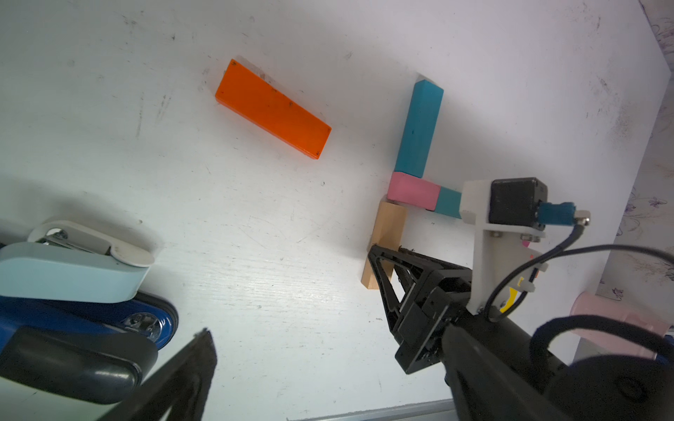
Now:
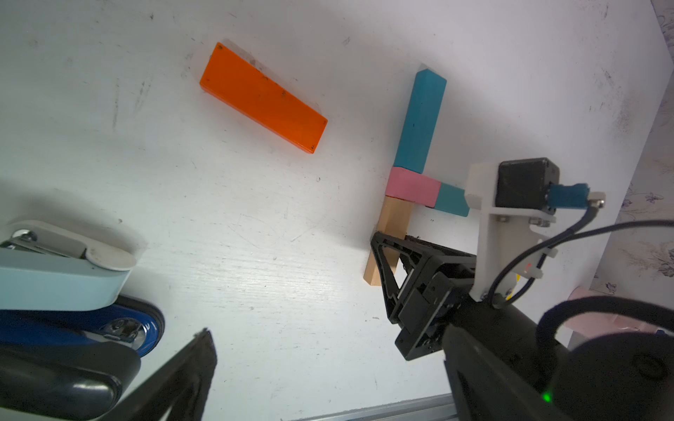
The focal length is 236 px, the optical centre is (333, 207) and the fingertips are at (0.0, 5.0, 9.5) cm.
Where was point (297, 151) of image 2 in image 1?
[303, 156]
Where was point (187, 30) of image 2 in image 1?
[204, 49]
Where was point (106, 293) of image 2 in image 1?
[127, 287]
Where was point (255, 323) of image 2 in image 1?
[262, 321]
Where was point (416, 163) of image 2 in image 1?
[415, 168]
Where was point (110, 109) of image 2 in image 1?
[135, 119]
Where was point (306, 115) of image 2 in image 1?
[312, 124]
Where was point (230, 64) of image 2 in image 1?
[243, 78]
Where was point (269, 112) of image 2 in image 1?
[277, 121]
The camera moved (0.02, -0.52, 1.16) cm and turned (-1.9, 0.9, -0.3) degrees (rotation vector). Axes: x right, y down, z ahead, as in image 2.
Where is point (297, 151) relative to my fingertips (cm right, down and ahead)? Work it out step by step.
Match in image 1: (303, 156)
Lens distortion: small
With the camera's turn undone = (303, 156) rotated by (1.9, -0.9, 0.3) degrees = (299, 147)
Shift in y = 147 − 151 = -4 px, too small to triangulate
Estimated depth ≈ 20.2 cm
Right of the camera ≈ -3.1 cm
Down from the camera ≈ -4.5 cm
From the fingertips = (right, down, depth) − fingertips = (-3.1, -4.5, 20.2) − (0.0, 5.0, 9.5) = (-3.1, -9.5, 10.7) cm
Is that point where the fingertips would close? no
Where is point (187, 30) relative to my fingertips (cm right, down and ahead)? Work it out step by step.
Match in image 1: (204, 49)
Lens distortion: small
With the camera's turn undone = (204, 49) rotated by (1.9, -0.9, 0.3) degrees = (197, 35)
Shift in x = 197 − 187 = 10 px
Pixels from centre = 197 − 333 = -136 px
Depth = (focal length × move right − pixels from centre × move ahead) ÷ shift = (236 × 0.02 − (-136) × 1.16) ÷ 10 = (4.72 − (-157.76)) ÷ 10 = 162.48 ÷ 10 = 16.2 cm
Right of the camera ≈ -10.0 cm
Down from the camera ≈ -11.4 cm
From the fingertips = (right, down, depth) − fingertips = (-10.0, -11.4, 16.2) − (0.0, 5.0, 9.5) = (-10.0, -16.4, 6.7) cm
Is that point where the fingertips would close? no
